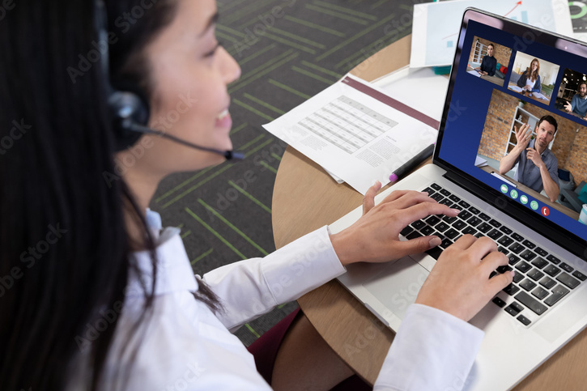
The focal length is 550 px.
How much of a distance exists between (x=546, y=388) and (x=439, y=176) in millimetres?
390

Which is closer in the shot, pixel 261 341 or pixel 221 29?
pixel 261 341

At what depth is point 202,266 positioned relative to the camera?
190 centimetres

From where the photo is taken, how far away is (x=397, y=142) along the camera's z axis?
102 centimetres

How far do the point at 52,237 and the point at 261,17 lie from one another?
2.79 m

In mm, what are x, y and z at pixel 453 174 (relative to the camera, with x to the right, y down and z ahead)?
(271, -36, 913)

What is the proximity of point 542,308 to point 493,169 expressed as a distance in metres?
0.23

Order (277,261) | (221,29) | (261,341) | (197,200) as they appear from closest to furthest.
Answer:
1. (277,261)
2. (261,341)
3. (197,200)
4. (221,29)

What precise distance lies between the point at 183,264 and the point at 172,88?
0.22 m

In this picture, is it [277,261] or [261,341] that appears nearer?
[277,261]

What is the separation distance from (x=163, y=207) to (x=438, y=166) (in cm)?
146

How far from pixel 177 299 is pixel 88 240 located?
0.44ft

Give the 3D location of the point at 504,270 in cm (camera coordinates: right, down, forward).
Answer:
(30, 11, 76)

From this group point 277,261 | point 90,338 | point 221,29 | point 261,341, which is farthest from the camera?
point 221,29

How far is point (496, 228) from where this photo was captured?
2.70 ft

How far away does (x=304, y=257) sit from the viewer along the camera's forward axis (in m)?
0.84

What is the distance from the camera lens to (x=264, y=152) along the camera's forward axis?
7.49 feet

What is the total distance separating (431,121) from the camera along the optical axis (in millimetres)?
1047

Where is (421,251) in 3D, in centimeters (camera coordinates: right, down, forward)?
(19, 8, 81)

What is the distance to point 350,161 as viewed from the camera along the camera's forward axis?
3.29 ft

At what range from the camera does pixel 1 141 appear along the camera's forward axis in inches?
21.0

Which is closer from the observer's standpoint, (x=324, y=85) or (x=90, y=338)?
(x=90, y=338)

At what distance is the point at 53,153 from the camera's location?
20.8 inches
